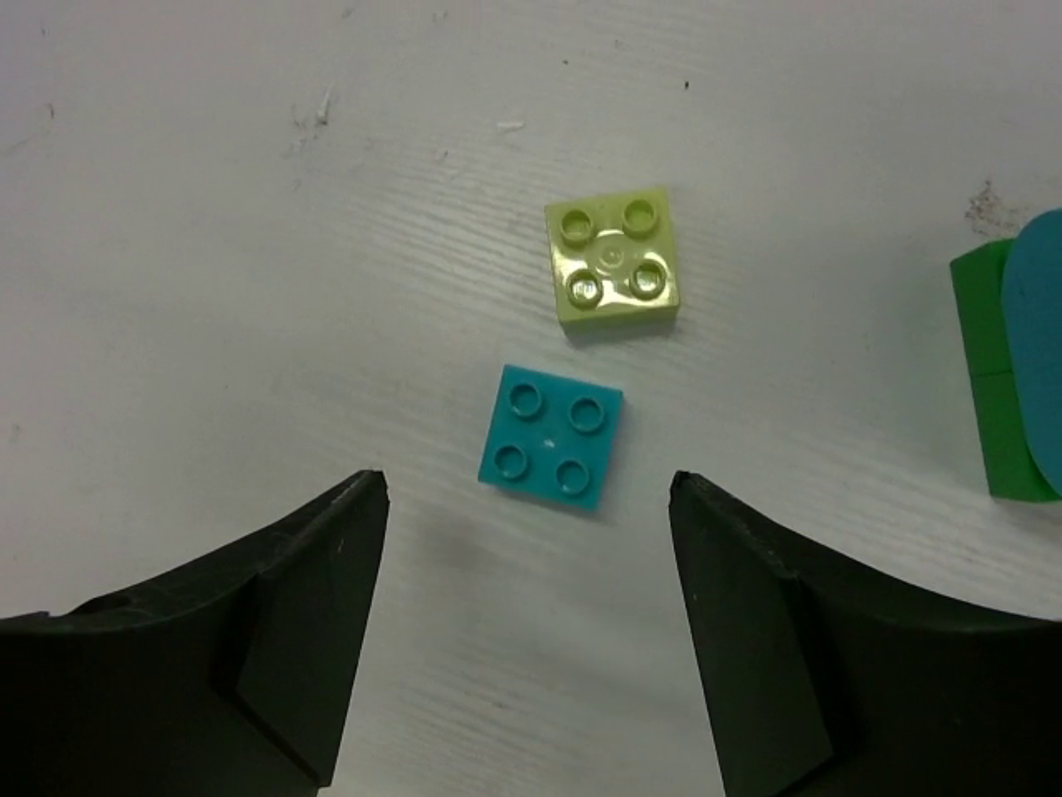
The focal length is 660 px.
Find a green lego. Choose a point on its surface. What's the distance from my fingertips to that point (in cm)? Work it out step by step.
Where the fingertips would meet: pixel (525, 487), depth: about 14.9 cm
Green lego: pixel (1016, 480), depth: about 15.6 cm
Ahead = object depth - fingertip depth = 15.6 - 14.9 = 0.7 cm
Right of the fingertips: about 11.9 cm
Down from the fingertips: about 0.0 cm
Straight-line distance = sqrt(ahead^2 + right^2 + down^2) = sqrt(0.7^2 + 11.9^2 + 0.0^2) = 11.9 cm
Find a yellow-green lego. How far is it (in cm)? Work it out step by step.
Location: (614, 239)
Edges: (606, 195), (620, 320)
Span in the image = sqrt((620 - 606)^2 + (320 - 195)^2) = 126 px
Actual span: about 3.2 cm
Distance from the camera = focal length * actual span / span in the image = 660 * 3.2 / 126 = 16.8 cm
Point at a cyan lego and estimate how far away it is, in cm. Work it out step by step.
Location: (548, 449)
Edges: (537, 494), (565, 376)
Span in the image = sqrt((565 - 537)^2 + (494 - 376)^2) = 121 px
Actual span: about 3.0 cm
Distance from the camera = focal length * actual span / span in the image = 660 * 3.0 / 121 = 16.4 cm
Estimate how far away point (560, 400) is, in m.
0.165
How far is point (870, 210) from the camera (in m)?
0.175
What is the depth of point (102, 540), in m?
0.201
